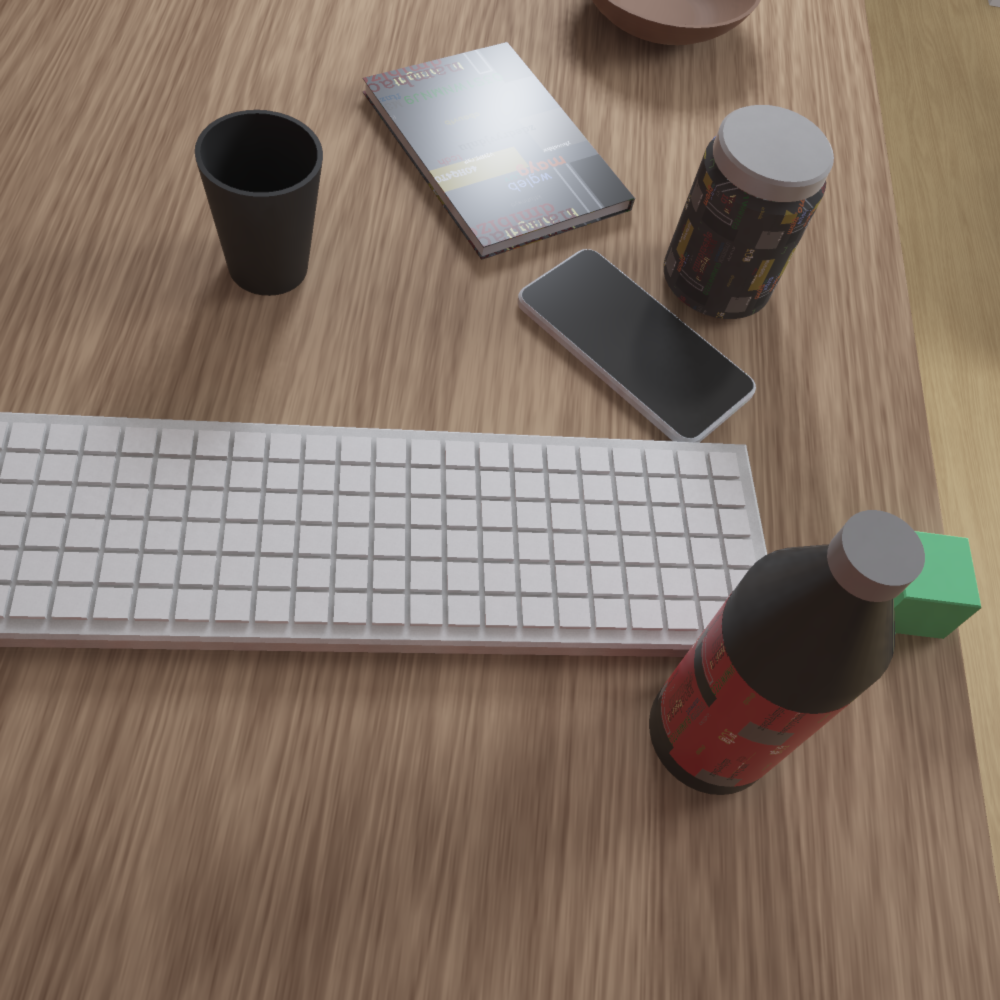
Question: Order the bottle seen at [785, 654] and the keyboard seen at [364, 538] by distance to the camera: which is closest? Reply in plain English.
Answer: It looks like the bottle is nearer.

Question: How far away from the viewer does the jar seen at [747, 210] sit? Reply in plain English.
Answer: 59.8 centimeters or so.

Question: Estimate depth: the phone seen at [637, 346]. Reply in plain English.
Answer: I'd say 64.8 centimeters.

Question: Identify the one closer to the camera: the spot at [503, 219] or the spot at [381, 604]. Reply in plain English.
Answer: Going with the spot at [381, 604].

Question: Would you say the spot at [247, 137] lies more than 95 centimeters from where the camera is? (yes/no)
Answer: no

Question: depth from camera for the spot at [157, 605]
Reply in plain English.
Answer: Its depth is about 51.0 centimeters.

